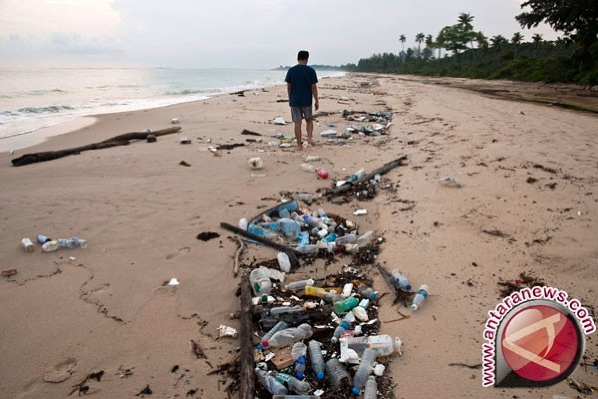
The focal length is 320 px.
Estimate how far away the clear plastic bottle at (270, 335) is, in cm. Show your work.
Edges: (259, 346), (285, 322)
Actual size ≈ 26.8 cm
Apparent size = √((285 − 259)² + (346 − 322)²) = 35 px
Depth = focal length × actual size / apparent size = 320 × 26.8 / 35 = 245.0 cm
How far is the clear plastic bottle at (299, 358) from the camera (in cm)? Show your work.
Edges: (300, 342), (298, 379)
Actual size ≈ 25.0 cm
Apparent size = √((300 − 298)² + (379 − 342)²) = 37 px
Depth = focal length × actual size / apparent size = 320 × 25.0 / 37 = 216.2 cm
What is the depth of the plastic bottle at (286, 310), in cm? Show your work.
Edges: (269, 312), (303, 308)
Actual size ≈ 27.3 cm
Apparent size = √((303 − 269)² + (312 − 308)²) = 34 px
Depth = focal length × actual size / apparent size = 320 × 27.3 / 34 = 256.9 cm
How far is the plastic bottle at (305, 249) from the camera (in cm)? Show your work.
Edges: (294, 249), (318, 249)
Actual size ≈ 26.0 cm
Apparent size = 318 − 294 = 24 px
Depth = focal length × actual size / apparent size = 320 × 26.0 / 24 = 346.7 cm
